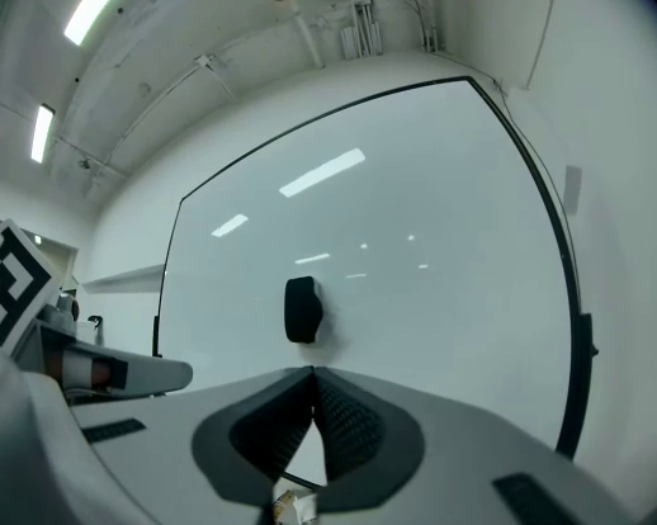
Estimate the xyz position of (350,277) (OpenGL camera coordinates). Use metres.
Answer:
(0.038, -0.024, -0.321)

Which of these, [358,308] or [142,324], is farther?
[142,324]

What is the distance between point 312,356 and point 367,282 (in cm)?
16.0

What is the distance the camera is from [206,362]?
16.64 inches

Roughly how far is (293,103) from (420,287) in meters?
1.433

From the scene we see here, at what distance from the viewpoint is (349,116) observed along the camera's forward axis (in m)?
0.437

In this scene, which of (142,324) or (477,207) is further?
(142,324)

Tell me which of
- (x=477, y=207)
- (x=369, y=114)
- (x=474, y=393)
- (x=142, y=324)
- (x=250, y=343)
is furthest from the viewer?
(x=142, y=324)

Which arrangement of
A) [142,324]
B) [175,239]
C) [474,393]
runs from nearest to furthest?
[474,393] → [175,239] → [142,324]

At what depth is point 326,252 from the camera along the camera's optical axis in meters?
0.353

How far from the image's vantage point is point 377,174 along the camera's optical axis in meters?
0.354

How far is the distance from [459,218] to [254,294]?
420 millimetres

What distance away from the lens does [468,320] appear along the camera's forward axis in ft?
0.752

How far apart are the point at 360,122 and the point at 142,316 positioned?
1.765m

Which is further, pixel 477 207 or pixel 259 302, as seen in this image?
pixel 259 302

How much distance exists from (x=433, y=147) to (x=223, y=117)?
1841 millimetres

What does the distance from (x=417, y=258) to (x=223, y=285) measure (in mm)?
454

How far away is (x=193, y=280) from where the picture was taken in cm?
53.8

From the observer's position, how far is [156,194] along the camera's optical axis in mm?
1280

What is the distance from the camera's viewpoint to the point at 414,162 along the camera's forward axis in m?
0.328

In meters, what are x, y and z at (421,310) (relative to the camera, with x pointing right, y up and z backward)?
(0.136, -0.068, -0.261)

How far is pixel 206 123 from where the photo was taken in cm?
141.1

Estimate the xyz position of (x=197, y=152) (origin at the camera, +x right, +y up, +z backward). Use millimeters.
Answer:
(-1053, 912, -1251)
